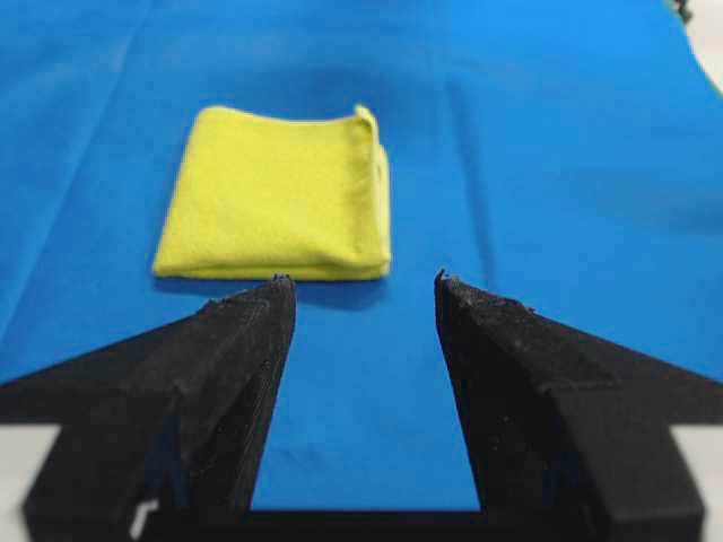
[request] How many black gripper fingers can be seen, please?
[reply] There are two black gripper fingers.
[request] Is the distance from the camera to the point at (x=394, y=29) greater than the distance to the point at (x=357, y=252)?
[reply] Yes.
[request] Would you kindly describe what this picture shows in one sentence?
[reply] A neatly folded yellow towel lies on a blue cloth, with the black fingers of a gripper in the foreground.
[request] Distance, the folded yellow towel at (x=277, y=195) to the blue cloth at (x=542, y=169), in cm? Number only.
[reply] 20.4
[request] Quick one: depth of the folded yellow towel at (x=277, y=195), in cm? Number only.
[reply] 46.7
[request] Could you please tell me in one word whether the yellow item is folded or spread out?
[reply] Folded
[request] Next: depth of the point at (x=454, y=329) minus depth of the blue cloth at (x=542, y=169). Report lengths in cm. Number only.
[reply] -39.7
